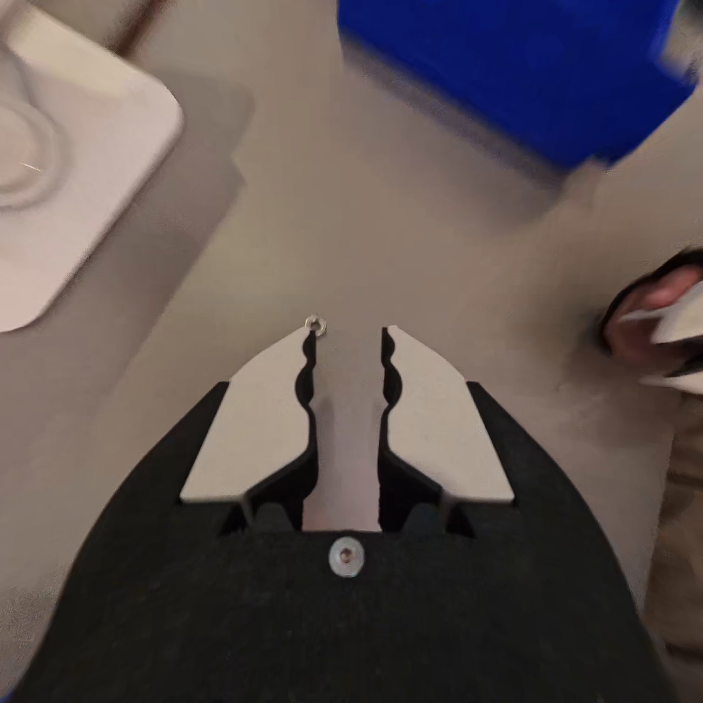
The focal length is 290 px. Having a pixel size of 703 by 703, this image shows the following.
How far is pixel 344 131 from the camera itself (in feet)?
0.870

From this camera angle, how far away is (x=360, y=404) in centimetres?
24.0

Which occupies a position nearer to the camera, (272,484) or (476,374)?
(272,484)

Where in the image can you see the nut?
(315, 324)

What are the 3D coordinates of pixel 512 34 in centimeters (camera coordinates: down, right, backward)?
(-23.5, 12.0, -21.9)

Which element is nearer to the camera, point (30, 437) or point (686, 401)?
point (30, 437)

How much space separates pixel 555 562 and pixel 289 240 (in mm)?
249

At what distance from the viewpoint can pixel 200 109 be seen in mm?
244

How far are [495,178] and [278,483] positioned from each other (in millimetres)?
338

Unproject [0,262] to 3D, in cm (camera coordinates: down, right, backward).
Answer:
(-6.1, -24.2, -20.3)

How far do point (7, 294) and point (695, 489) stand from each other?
2.016 ft

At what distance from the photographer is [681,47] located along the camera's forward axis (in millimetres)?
357

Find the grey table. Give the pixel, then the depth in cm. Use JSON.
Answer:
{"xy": [380, 228], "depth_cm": 26.2}

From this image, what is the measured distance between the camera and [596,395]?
279 millimetres

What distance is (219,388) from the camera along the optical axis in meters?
0.090

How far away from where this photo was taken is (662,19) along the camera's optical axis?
279 millimetres

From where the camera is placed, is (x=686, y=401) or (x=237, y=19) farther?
(x=686, y=401)

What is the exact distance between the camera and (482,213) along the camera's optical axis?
0.282 m

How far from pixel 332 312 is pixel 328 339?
2.3cm
